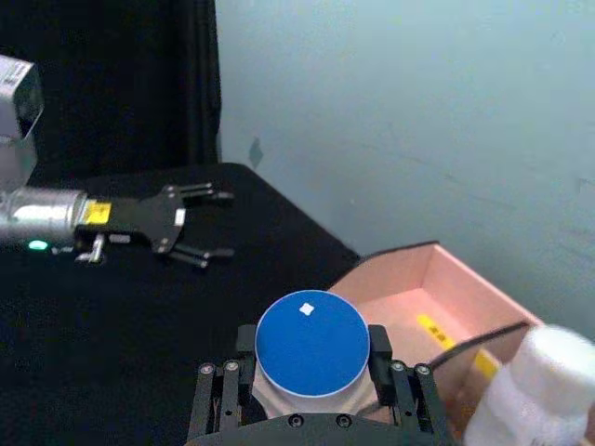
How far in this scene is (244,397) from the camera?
0.432ft

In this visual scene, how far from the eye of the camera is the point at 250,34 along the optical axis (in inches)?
29.48

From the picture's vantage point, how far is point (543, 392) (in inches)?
6.80

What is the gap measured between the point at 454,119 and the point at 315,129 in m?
0.271

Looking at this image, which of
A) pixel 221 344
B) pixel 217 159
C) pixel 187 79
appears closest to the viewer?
pixel 221 344

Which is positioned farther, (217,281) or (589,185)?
(217,281)

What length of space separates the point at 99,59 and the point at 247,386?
879mm

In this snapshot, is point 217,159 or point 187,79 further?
point 217,159

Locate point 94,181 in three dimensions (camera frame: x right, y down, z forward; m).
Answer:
(-0.421, -0.087, 0.762)

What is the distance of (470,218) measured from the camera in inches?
15.82

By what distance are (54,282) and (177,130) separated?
0.571 m

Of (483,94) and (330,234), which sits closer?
(483,94)

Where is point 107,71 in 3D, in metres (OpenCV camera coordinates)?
(-0.418, -0.338, 0.806)

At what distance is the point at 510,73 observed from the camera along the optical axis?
0.335 m

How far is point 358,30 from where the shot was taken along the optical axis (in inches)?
19.33

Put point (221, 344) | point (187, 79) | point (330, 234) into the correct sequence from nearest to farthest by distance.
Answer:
1. point (221, 344)
2. point (330, 234)
3. point (187, 79)

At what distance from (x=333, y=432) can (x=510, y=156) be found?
0.342 meters

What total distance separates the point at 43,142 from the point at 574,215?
94.7 centimetres

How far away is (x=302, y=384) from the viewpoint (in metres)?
0.140

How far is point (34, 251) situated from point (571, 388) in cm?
61.8

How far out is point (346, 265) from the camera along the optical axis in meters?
0.560

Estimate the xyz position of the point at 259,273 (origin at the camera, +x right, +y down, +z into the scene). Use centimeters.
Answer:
(-5.1, 7.2, 52.6)

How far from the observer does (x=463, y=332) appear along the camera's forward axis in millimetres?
332
